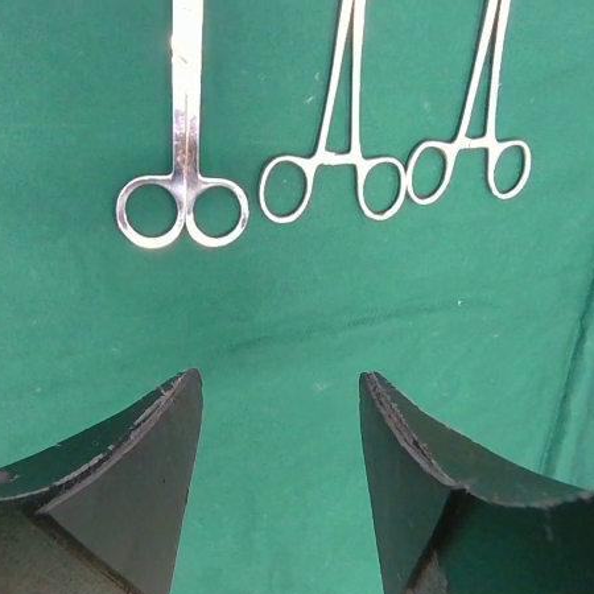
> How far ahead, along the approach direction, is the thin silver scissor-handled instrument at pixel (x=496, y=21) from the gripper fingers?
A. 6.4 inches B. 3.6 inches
A
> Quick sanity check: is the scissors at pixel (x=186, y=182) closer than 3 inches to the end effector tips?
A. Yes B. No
B
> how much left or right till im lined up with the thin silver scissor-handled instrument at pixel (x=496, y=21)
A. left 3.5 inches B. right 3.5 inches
B
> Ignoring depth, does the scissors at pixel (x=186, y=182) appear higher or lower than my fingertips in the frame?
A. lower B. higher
B
